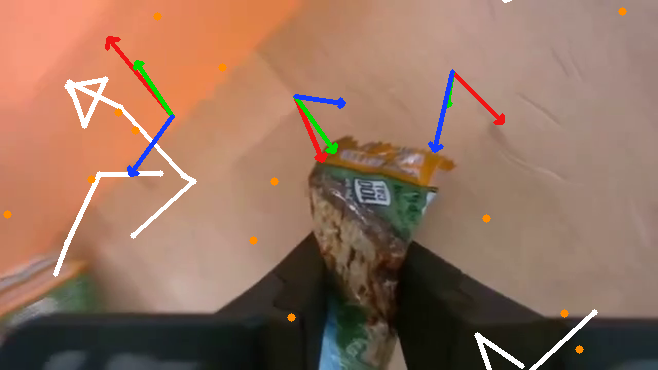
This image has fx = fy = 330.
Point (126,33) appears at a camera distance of 11.9 centimeters.
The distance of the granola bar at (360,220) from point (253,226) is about 6.3 centimeters.
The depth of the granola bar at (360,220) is 8.0 centimeters.
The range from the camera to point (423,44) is 10.7 centimeters.
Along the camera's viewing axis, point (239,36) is 11.4 centimeters out.
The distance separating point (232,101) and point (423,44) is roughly 6.8 centimeters.
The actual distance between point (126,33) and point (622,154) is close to 17.4 centimeters.
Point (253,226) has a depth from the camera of 13.0 centimeters.
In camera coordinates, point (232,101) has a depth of 12.0 centimeters.
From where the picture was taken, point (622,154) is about 10.7 centimeters away.
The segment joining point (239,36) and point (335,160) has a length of 6.0 centimeters.
